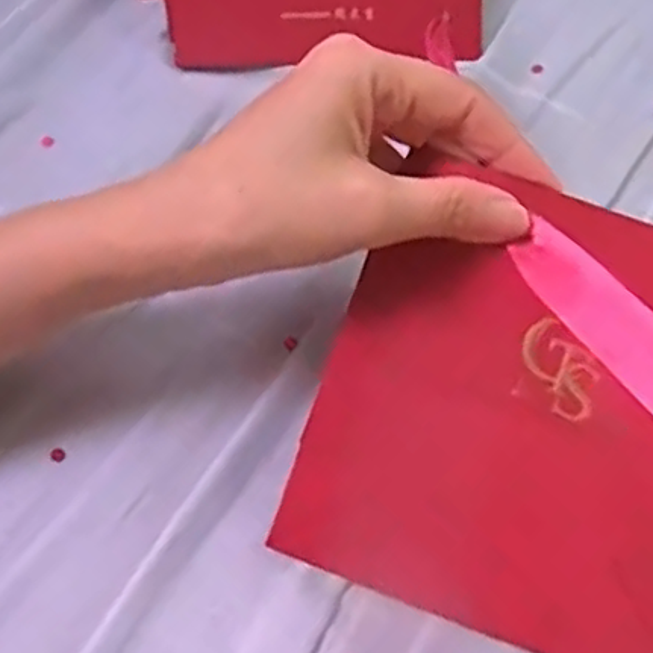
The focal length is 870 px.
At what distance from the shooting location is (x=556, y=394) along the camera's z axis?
0.942ft

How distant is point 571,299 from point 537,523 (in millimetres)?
74

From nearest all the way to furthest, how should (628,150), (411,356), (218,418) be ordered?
(411,356) < (218,418) < (628,150)

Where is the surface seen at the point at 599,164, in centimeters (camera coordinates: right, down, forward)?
(11.7, -7.0, 37.6)

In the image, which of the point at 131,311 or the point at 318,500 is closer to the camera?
the point at 318,500

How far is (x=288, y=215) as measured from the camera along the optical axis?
243 millimetres

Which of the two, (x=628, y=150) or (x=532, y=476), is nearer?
(x=532, y=476)

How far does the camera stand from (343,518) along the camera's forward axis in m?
0.294

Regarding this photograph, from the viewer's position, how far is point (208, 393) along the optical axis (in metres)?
0.321

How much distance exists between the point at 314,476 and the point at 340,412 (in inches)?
0.89

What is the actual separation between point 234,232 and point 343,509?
104 mm

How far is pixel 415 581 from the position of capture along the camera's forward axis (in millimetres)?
297

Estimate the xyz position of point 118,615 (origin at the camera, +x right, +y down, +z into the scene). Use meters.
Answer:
(-0.067, 0.091, 0.289)

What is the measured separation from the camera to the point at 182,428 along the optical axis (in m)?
0.315

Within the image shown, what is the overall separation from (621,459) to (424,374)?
0.067 metres

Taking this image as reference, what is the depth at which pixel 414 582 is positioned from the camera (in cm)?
29.7

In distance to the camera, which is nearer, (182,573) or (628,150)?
(182,573)

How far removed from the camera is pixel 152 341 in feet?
1.064

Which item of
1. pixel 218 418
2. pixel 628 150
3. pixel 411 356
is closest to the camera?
pixel 411 356

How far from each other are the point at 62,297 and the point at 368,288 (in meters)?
0.098

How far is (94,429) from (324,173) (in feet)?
0.435

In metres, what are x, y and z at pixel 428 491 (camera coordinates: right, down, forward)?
(0.032, 0.052, 0.292)

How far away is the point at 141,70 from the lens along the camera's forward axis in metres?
0.373
